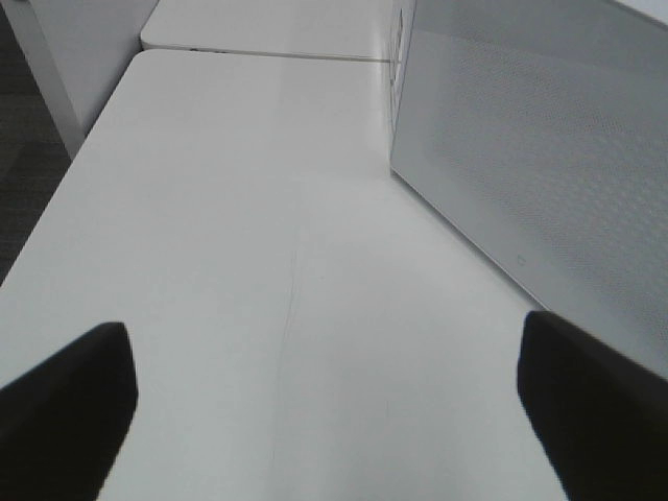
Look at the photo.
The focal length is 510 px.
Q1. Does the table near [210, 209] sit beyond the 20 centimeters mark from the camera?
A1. yes

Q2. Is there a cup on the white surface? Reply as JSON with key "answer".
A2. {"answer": "no"}

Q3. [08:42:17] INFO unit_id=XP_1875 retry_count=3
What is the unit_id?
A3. XP_1875

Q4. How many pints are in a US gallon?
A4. There are 8 pints in a US gallon.

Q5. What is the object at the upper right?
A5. It is a flat grey panel, like a divider or screen.

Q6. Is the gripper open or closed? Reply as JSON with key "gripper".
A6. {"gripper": "open"}

